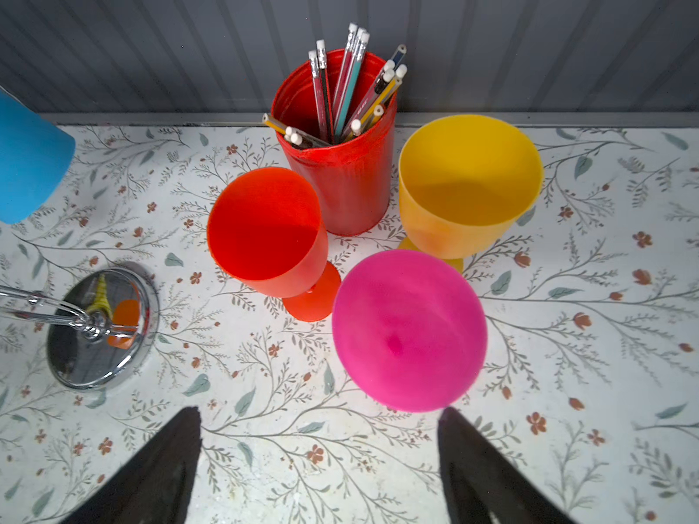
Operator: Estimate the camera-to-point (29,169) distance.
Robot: 19 cm
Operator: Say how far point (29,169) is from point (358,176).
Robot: 25 cm
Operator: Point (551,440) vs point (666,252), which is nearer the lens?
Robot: point (551,440)
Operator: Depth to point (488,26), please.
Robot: 34 cm
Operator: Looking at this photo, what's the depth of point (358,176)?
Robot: 26 cm
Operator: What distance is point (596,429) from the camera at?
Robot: 29 cm
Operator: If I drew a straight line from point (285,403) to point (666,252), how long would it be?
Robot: 42 cm
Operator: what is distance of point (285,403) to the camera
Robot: 31 cm
